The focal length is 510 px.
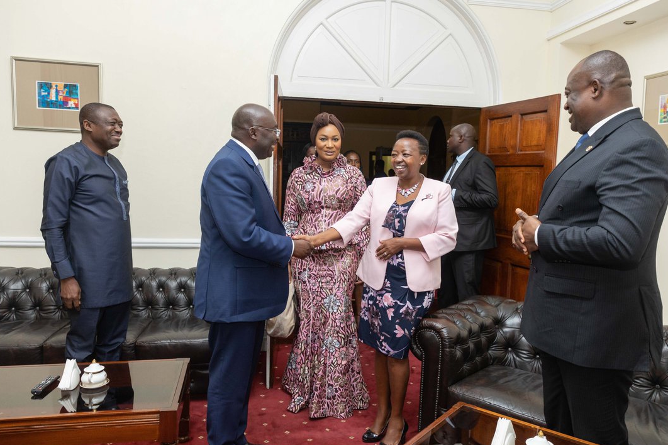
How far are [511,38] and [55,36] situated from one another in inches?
157

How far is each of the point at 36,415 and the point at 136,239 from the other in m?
2.44

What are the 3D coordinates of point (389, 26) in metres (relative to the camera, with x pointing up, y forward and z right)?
(1.81, 4.71, 0.51)

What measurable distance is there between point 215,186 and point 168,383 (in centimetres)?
99

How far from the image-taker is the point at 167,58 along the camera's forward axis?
4282mm

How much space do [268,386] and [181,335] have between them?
0.72 m

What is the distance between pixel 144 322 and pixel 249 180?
6.28ft

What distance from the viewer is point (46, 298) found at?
12.1 ft

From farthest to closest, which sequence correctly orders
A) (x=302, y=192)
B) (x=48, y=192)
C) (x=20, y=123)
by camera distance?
(x=20, y=123) → (x=302, y=192) → (x=48, y=192)

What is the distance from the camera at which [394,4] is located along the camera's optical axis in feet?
15.5

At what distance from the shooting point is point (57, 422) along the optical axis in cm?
202

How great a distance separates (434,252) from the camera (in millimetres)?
2591

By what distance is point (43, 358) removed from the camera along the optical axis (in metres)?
3.16

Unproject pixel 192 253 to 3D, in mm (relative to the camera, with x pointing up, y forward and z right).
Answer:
(-273, 4440, -1233)

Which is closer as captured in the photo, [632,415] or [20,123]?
[632,415]

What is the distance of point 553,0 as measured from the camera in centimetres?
484

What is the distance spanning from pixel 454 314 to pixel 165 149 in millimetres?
2820

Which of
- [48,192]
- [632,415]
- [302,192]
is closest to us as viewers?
[632,415]

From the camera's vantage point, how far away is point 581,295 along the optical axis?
159 cm

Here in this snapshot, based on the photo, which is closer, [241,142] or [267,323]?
[241,142]

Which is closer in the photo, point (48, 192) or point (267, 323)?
point (48, 192)

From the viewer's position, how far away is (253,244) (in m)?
2.13

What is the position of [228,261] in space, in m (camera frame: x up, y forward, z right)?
(-0.17, 2.21, -0.46)
